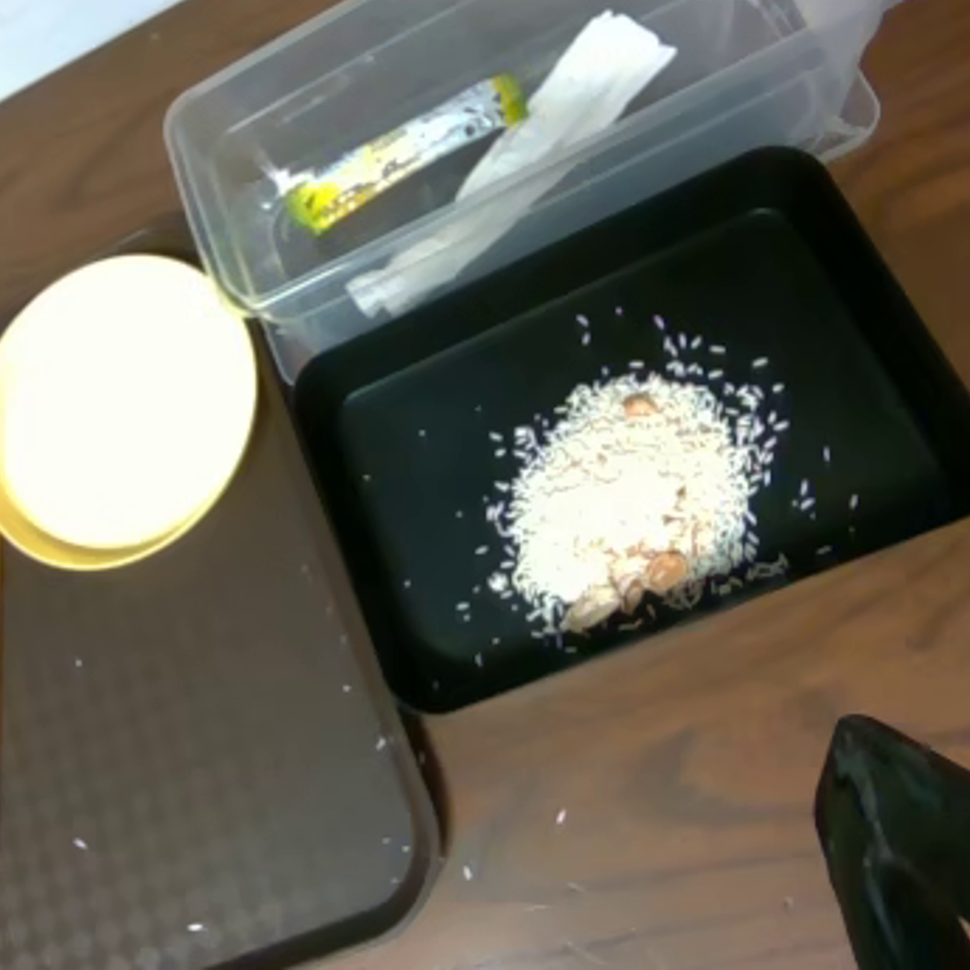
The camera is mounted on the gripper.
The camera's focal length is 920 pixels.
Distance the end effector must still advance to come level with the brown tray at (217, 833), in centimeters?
26.4cm
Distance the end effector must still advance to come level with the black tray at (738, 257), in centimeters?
37.6cm
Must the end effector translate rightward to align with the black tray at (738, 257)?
Yes
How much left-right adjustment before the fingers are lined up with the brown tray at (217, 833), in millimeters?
Left by 71mm
